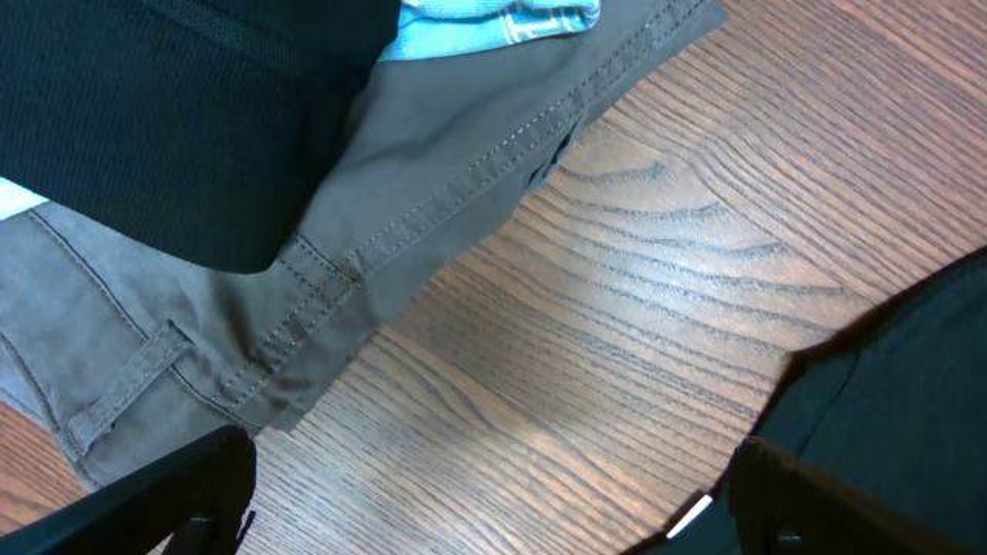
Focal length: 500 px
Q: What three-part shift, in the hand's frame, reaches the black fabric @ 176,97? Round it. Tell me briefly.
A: The fingertips need to go 7 centimeters to the left, 6 centimeters up and 5 centimeters forward.
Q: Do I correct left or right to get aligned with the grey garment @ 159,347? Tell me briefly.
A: Left, that's it.
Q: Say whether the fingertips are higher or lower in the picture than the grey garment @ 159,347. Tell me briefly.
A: The fingertips are lower in the picture.
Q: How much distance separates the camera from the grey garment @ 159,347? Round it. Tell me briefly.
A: Approximately 15 centimeters.
